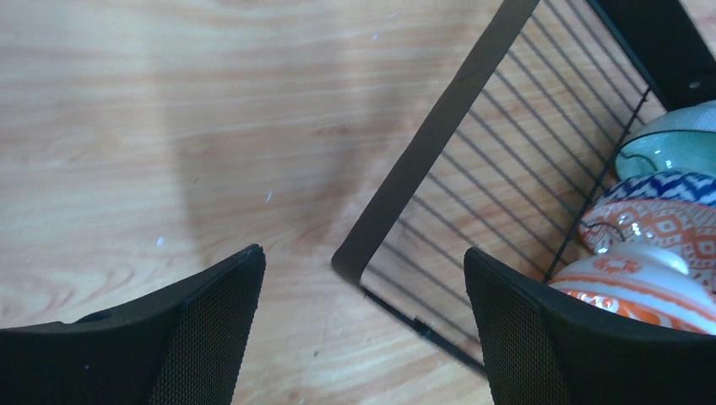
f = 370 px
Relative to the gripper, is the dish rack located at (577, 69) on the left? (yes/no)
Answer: No
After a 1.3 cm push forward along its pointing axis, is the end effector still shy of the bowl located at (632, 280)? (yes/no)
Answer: Yes
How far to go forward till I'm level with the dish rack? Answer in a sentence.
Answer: For the fingertips to be even with the dish rack, the arm must advance 20.4 cm.
